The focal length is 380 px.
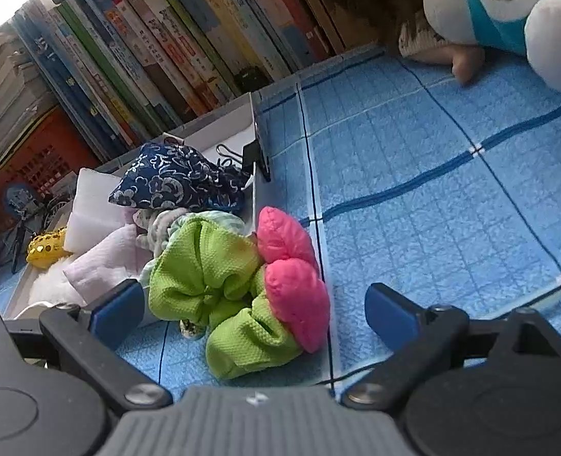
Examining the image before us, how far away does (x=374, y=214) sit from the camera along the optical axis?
218mm

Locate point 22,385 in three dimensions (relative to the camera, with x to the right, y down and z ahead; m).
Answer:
(-0.044, 0.029, 0.052)

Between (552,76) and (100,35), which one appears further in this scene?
(100,35)

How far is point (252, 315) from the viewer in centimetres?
16.3

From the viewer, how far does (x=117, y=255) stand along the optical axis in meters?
0.257

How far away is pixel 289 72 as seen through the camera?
472mm

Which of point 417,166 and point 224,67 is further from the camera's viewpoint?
point 224,67

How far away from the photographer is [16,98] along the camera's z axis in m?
0.417

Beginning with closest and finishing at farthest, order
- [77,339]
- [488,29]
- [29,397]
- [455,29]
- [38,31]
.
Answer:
[29,397] < [77,339] < [488,29] < [455,29] < [38,31]

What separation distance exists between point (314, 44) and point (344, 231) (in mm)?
306

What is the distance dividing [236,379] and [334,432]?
14.2 centimetres

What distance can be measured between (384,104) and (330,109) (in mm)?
55

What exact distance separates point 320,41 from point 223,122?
15.7 cm

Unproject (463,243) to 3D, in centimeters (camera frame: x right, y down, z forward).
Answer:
(9.0, 0.9, 17.3)

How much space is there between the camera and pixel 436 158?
221 mm

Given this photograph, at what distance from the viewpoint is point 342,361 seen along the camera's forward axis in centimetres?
16.3

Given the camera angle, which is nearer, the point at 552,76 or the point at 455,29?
the point at 552,76

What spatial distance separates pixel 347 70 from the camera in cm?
37.5

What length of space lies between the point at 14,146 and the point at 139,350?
42.5 centimetres

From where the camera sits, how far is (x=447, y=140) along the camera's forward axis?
0.226 meters

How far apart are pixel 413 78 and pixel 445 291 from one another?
0.215 metres

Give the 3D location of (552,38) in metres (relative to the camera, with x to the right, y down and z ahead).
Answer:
(0.137, -0.088, 0.135)

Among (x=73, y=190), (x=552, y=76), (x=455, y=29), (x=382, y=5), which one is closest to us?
(x=552, y=76)
